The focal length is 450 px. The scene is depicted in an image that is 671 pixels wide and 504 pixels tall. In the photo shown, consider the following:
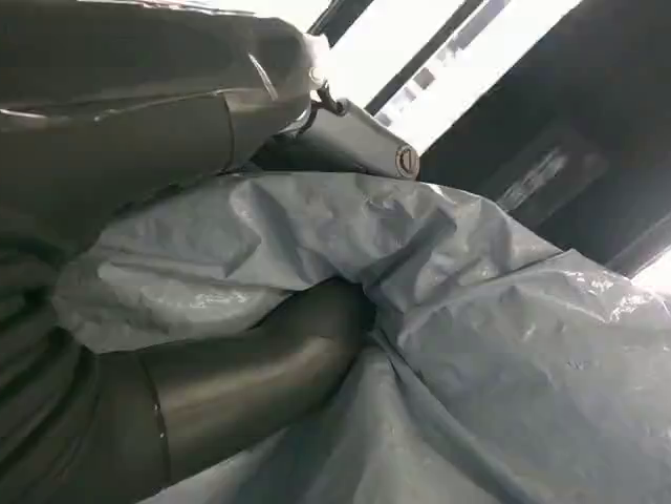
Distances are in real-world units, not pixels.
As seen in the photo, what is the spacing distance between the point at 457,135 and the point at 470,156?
1.9 cm

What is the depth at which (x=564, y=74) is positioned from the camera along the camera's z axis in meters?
0.297

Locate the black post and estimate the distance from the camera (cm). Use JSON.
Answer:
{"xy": [617, 158], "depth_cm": 28.8}

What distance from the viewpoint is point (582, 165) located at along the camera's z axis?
0.978 feet

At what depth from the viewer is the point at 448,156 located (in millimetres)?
338

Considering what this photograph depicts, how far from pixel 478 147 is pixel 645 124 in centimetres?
11.2

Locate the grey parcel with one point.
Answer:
[564, 356]

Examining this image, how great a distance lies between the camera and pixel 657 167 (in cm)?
27.9

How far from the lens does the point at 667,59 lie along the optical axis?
0.270 metres

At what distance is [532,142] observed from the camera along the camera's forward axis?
0.311 metres

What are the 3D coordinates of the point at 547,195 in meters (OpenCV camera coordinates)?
(0.153, -0.041, 0.309)

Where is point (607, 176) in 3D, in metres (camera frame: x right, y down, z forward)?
(0.189, -0.052, 0.292)

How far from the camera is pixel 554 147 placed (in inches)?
11.99

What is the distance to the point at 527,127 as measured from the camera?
1.019ft
